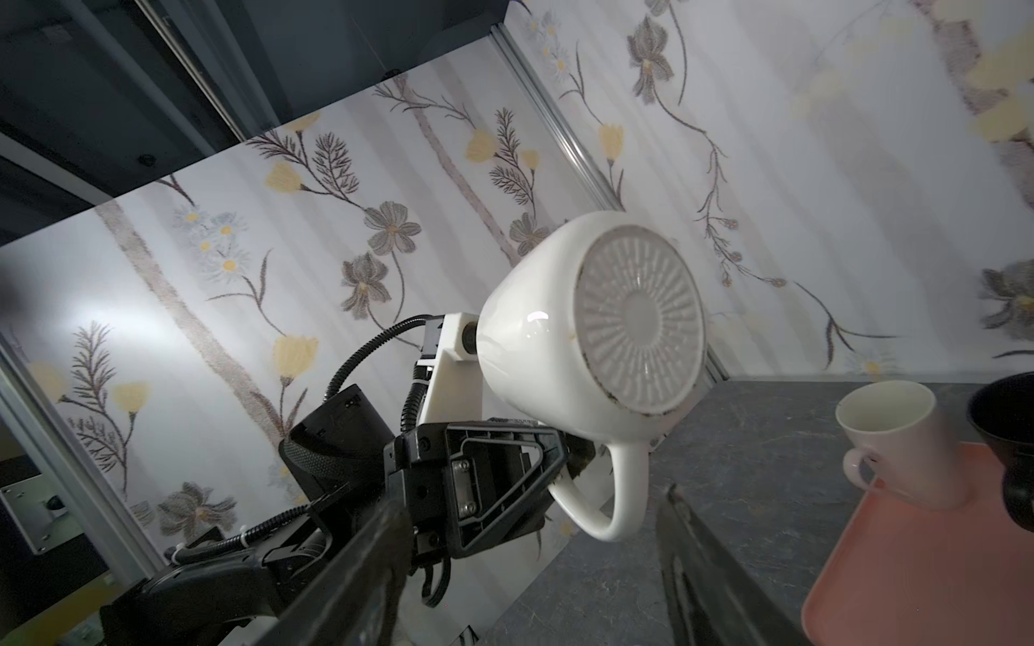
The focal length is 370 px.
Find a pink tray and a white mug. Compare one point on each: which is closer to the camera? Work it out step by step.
Pink tray: pixel (928, 577), depth ≈ 32.7 cm
White mug: pixel (590, 324), depth ≈ 13.3 cm
Compare the depths: 13.3 < 32.7
Closer to the camera: white mug
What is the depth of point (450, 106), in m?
0.813
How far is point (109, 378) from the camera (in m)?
0.575
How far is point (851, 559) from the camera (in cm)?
37.7
